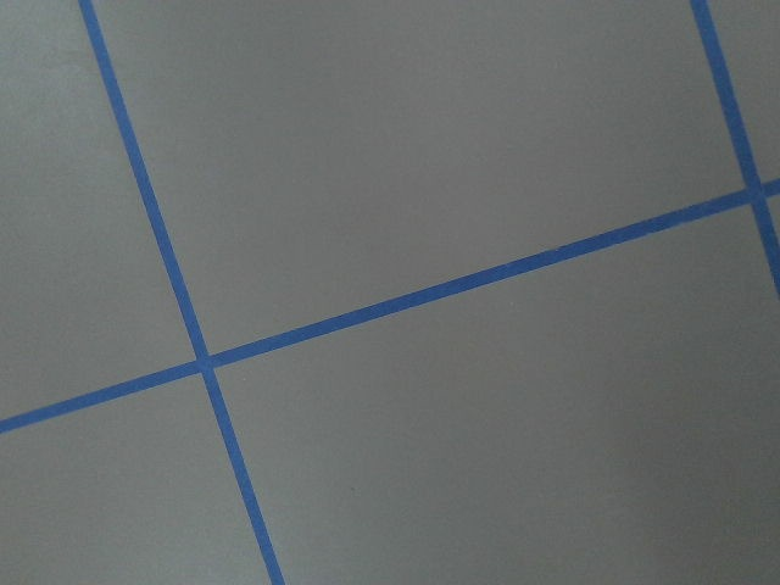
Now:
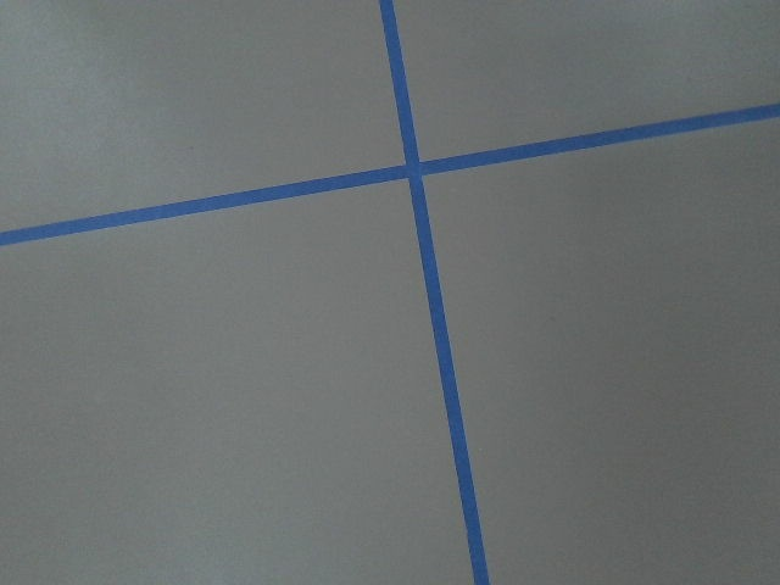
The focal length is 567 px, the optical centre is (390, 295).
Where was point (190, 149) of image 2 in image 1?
[6, 369]
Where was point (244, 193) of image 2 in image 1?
[60, 404]
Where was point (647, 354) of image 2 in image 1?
[445, 513]
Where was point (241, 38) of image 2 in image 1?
[27, 256]
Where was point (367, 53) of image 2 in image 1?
[142, 255]
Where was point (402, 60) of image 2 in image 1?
[176, 258]
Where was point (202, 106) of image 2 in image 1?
[7, 328]
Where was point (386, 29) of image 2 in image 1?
[155, 229]
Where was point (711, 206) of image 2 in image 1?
[490, 366]
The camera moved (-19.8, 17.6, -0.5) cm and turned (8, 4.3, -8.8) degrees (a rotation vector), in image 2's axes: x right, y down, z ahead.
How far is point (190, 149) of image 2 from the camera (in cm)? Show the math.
Same point in image 1: (6, 369)
Lens distortion: small
Corrected for the turn = (6, 369) rotated by (-8, -4.3, 8.8) degrees = (-83, 389)
Parallax in x = -83 - 190 = -273 px
Pixels from centre = -83 - 390 = -473 px
Depth = (focal length * move right - pixels from centre * move ahead) / parallax = (567 * (-19.8) - (-473) * (-0.5)) / (-273) = (-11226.6 - 236.5) / (-273) = -11463.1 / (-273) = 42.0 cm
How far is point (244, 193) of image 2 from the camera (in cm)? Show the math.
Same point in image 1: (60, 404)
Lens distortion: small
Corrected for the turn = (60, 404) rotated by (-8, -4.3, 8.8) degrees = (-32, 436)
Parallax in x = -32 - 244 = -276 px
Pixels from centre = -32 - 390 = -422 px
Depth = (focal length * move right - pixels from centre * move ahead) / parallax = (567 * (-19.8) - (-422) * (-0.5)) / (-276) = (-11226.6 - 211) / (-276) = -11437.6 / (-276) = 41.4 cm
